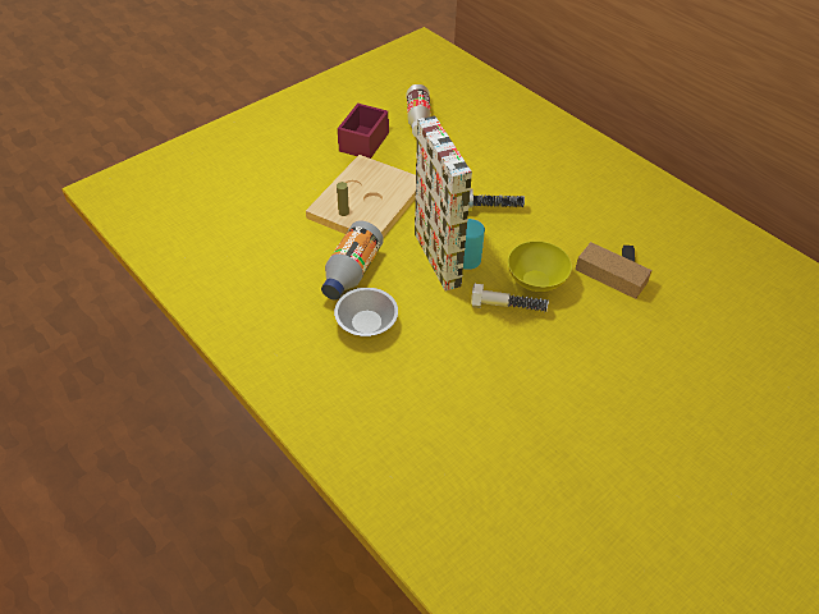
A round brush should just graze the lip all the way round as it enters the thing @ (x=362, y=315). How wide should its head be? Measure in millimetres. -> 79 mm.
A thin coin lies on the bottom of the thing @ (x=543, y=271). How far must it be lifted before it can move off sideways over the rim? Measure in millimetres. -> 36 mm.
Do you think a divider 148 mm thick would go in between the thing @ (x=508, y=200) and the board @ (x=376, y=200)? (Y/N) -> N.
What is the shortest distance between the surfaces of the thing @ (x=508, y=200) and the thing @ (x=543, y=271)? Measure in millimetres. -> 101 mm.
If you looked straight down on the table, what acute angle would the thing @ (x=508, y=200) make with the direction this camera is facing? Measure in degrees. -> 89°.
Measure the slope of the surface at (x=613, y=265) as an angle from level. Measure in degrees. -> 2°.
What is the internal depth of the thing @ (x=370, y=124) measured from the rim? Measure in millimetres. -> 43 mm.
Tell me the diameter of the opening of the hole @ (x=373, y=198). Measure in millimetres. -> 32 mm.
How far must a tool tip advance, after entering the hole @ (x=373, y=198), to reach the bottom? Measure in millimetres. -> 8 mm.
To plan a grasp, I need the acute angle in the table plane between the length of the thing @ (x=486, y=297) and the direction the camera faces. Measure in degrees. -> 80°.
